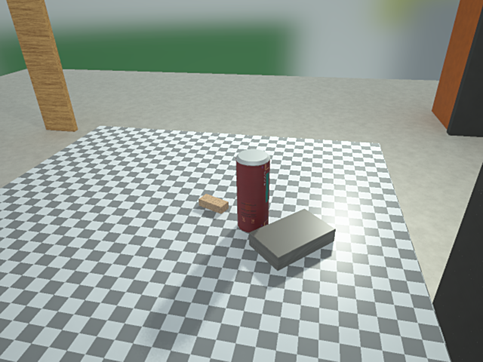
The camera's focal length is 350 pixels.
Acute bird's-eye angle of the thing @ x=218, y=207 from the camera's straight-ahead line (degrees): 55
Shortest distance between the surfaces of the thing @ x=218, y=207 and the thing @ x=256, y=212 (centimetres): 4.0
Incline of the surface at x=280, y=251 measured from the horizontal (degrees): 1
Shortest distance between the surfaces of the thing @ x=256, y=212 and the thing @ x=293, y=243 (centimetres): 1.1
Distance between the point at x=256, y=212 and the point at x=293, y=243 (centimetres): 7.8
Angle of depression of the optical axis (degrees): 29
